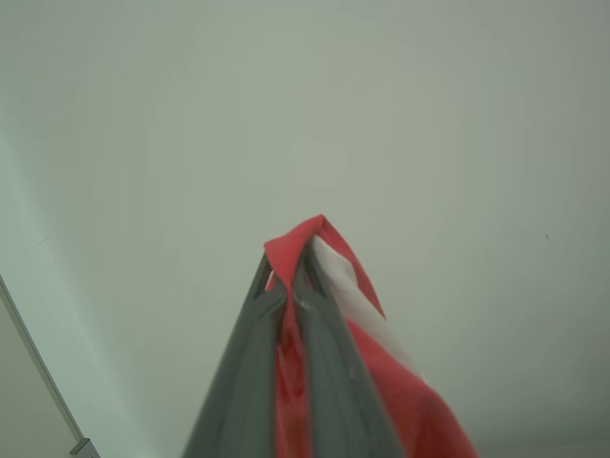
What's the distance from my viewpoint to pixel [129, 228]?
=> 60.8 cm.
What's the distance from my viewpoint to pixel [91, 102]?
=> 56.3 cm.
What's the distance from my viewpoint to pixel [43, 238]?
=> 62.7 cm.
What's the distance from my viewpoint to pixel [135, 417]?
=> 70.7 cm.
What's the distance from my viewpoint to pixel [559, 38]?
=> 44.1 cm.
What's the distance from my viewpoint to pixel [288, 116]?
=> 52.0 cm.
